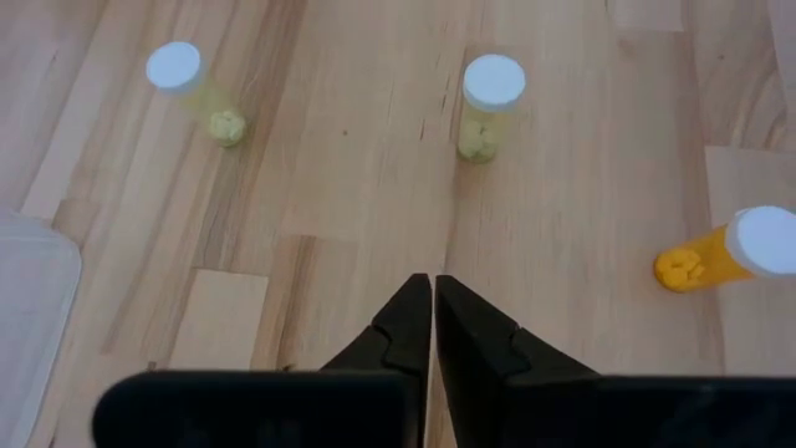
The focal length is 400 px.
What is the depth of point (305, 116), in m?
0.247
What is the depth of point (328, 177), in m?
0.234
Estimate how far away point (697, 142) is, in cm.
22.8
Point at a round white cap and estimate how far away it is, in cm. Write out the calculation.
Position in the image: (175, 67)
Edge pixels: (147, 67), (203, 67)
Size in pixels = 203 − 147 = 56 px
Actual size ≈ 2.7 cm
Distance from the camera = focal length × actual size ÷ size in pixels = 400 × 2.7 ÷ 56 = 19.3 cm
